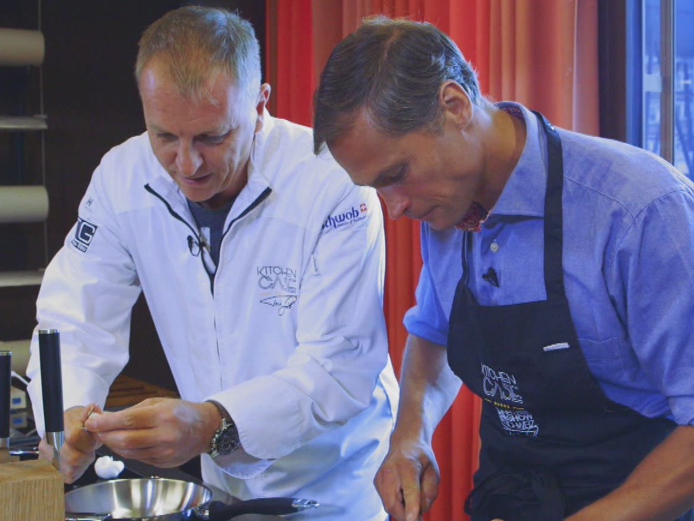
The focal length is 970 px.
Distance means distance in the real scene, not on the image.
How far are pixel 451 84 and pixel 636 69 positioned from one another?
157 centimetres

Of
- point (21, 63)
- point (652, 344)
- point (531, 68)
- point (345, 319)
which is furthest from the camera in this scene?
point (21, 63)

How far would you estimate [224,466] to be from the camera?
1.92 metres

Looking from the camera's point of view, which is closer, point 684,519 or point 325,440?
point 684,519

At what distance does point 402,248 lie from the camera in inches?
136

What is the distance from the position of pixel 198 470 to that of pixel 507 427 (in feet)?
5.72

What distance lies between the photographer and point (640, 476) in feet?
4.43

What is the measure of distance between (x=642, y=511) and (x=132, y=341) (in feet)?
11.5

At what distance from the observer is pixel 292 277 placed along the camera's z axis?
2.01 m

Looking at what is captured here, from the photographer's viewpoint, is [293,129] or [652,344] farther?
[293,129]

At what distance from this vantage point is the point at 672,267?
1.32m

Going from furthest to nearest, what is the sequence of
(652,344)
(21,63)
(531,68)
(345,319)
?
1. (21,63)
2. (531,68)
3. (345,319)
4. (652,344)

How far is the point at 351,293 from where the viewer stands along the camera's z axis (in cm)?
193

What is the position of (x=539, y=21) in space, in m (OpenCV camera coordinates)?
(0.57, -0.70, 2.85)

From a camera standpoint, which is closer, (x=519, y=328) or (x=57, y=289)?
(x=519, y=328)

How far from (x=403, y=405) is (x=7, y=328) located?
9.97ft

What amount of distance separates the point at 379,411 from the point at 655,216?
3.02 ft

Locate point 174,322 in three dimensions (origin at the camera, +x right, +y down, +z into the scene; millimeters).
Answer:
(-379, 137, 2167)

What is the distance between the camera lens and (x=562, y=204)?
4.78 feet

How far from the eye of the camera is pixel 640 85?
9.16 ft

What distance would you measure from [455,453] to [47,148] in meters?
2.34

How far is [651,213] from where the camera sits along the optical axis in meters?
1.36

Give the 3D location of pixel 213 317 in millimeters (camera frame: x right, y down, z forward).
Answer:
(-282, 120, 2078)
